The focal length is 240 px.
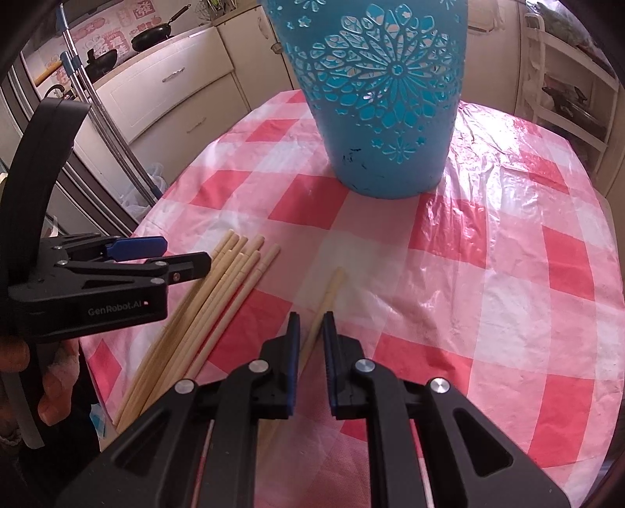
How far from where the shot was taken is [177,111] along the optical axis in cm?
87.9

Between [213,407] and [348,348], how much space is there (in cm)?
5.5

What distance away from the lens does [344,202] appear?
0.18m

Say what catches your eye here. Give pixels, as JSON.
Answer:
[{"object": "shelf rack", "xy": [565, 97]}, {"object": "mop handle", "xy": [109, 128]}, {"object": "counter", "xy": [144, 58]}]

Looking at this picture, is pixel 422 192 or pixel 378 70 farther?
pixel 422 192

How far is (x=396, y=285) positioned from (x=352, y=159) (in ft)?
0.28

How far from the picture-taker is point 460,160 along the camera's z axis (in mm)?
173

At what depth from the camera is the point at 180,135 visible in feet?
3.15

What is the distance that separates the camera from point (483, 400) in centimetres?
8.2

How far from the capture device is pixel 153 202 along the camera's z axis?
0.55 m

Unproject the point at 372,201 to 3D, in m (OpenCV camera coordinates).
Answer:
(0.045, -0.045, 0.170)

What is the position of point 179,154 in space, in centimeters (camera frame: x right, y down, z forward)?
(-68.1, -54.9, 100.7)

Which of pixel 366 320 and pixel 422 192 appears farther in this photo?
pixel 422 192

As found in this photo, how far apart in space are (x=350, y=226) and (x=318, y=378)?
0.326ft

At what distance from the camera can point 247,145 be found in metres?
0.27

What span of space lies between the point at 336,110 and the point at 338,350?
0.411 feet

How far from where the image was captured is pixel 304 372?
0.12m

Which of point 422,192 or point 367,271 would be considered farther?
point 422,192
